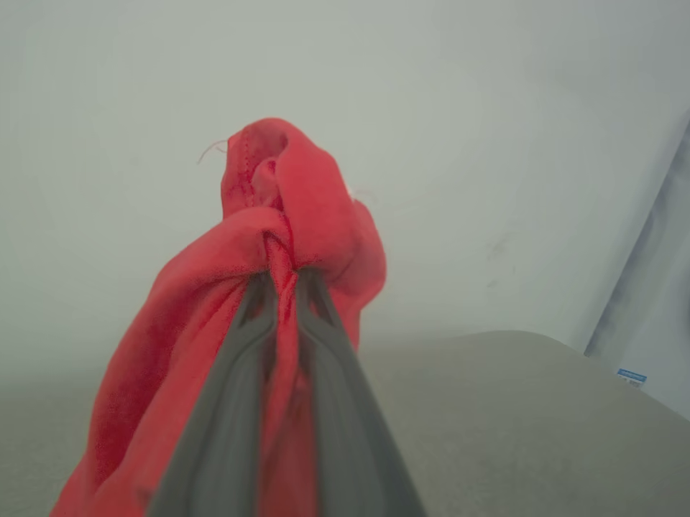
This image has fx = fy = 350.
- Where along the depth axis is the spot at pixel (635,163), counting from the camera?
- 88.0cm
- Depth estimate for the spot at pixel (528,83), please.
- 66.9cm
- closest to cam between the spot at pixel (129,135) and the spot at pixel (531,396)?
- the spot at pixel (129,135)
